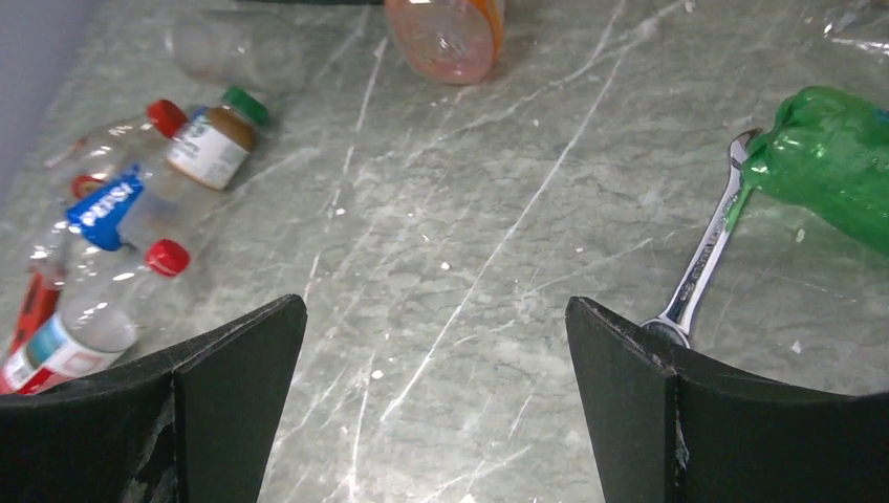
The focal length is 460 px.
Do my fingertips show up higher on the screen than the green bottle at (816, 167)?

No.

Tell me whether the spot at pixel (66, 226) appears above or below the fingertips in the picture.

Above.

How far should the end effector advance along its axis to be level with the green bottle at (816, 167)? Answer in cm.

9.6 cm.

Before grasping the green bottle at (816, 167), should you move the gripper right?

Yes.

